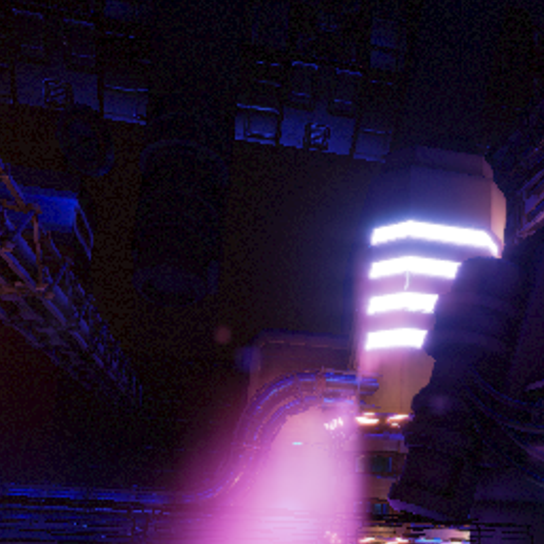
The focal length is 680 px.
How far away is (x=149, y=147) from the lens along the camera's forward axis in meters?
61.0

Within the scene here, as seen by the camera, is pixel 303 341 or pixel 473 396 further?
pixel 303 341

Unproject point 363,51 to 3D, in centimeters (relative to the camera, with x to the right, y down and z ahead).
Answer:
(1011, -2237, 7523)

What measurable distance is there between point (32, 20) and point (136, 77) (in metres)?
9.97

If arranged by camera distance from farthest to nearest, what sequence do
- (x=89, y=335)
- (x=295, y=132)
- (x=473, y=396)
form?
(x=295, y=132), (x=89, y=335), (x=473, y=396)

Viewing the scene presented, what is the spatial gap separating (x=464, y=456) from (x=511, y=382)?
8.97ft

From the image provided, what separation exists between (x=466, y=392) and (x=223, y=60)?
56.6m

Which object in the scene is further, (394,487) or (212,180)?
(212,180)

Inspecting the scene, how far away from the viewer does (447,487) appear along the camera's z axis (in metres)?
19.4

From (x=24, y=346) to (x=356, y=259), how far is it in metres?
25.5

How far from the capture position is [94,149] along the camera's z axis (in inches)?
2343

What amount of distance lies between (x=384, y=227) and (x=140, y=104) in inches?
1404

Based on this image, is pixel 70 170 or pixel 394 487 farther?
pixel 70 170

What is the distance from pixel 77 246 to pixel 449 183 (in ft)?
97.0

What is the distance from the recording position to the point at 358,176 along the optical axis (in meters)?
80.7

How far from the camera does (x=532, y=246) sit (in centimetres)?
2441

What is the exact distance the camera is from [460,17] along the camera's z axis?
69.5m

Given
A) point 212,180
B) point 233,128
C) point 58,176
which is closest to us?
point 58,176

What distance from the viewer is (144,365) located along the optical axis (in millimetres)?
65189

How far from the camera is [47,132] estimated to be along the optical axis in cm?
7862

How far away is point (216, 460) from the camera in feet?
201

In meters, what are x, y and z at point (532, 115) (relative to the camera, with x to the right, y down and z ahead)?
(19.81, -11.47, 51.45)

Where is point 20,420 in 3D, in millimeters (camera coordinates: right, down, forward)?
(-18038, 11169, 50951)
